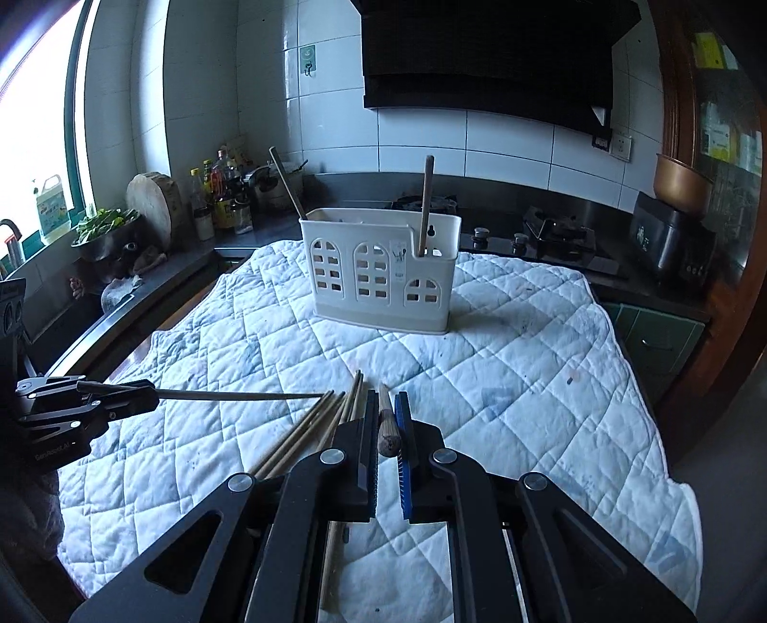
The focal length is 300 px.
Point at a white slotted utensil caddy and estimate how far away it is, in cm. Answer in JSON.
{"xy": [368, 278], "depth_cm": 35.6}
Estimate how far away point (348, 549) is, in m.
0.175
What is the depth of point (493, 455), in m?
0.238
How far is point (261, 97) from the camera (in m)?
0.911
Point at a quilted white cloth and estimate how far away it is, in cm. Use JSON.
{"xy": [528, 384], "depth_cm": 30.8}
